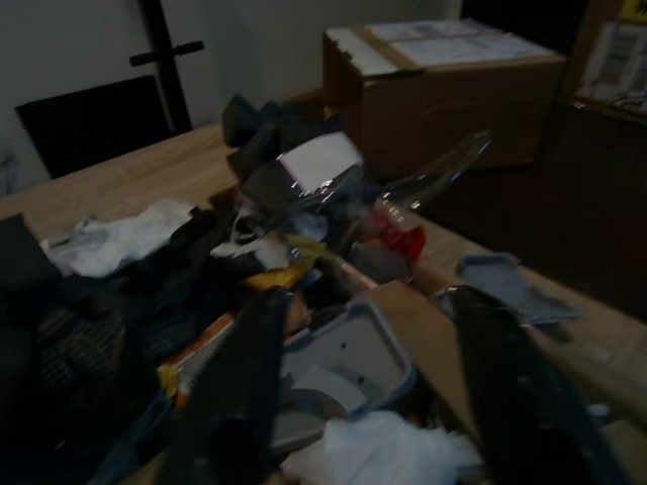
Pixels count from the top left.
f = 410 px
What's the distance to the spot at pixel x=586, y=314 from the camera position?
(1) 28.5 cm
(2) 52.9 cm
(1)
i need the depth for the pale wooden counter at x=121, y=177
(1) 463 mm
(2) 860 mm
(1)
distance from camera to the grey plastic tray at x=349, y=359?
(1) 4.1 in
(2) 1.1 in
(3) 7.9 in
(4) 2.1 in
(3)
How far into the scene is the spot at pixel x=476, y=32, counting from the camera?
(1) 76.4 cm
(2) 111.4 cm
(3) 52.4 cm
(3)
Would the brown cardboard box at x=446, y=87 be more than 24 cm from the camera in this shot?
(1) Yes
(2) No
(1)
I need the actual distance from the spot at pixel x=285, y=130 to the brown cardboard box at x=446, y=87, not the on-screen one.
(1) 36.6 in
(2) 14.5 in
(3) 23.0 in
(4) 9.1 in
(4)
